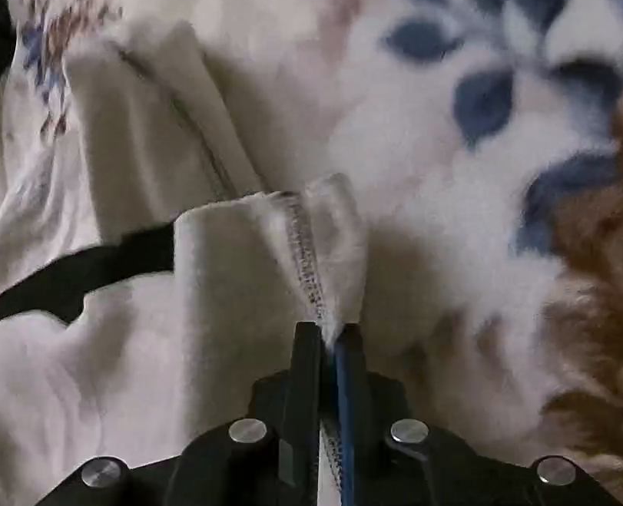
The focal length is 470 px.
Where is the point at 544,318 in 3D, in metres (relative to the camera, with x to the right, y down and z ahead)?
(0.071, 0.021, 0.133)

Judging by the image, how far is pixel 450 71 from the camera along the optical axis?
5.71 inches

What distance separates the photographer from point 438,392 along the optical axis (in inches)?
5.98

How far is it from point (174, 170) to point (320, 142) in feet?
0.18

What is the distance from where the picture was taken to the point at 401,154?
157 mm

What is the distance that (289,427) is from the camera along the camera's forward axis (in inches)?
3.24

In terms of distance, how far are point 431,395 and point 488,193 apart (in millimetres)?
70

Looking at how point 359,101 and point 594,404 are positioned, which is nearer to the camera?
point 594,404

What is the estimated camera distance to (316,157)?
17.5cm

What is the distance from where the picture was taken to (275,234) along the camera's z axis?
138mm

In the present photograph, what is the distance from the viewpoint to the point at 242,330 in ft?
0.46

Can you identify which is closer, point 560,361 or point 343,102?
point 560,361

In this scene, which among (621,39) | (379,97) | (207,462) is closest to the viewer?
(207,462)

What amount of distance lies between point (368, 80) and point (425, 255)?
66 mm

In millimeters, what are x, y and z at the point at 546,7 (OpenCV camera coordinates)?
(76, -79, 125)

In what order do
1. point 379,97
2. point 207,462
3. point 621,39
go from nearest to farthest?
point 207,462 → point 621,39 → point 379,97

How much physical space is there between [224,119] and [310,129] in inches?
1.29

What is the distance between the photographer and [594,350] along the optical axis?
123 millimetres

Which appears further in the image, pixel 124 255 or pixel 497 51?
pixel 124 255

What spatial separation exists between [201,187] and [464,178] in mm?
90

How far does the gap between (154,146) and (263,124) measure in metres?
0.05

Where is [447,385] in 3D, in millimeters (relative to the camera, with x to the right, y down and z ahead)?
(45, 45, 150)

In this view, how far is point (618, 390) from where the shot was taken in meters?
0.12
